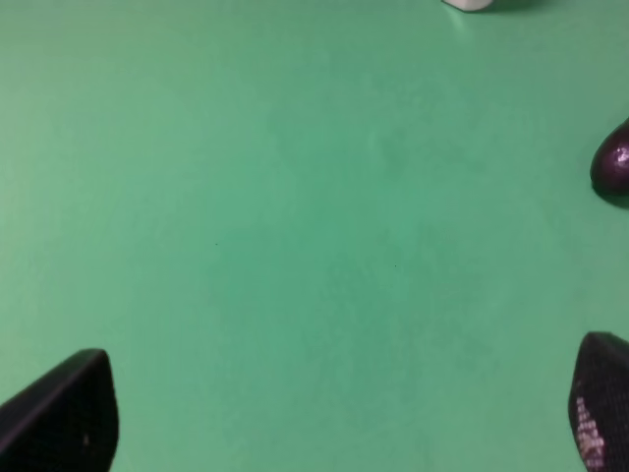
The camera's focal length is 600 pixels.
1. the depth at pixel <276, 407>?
339 millimetres
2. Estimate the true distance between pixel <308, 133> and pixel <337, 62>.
69 millimetres
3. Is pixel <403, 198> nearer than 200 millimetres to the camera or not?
no
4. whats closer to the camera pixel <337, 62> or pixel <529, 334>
pixel <529, 334>
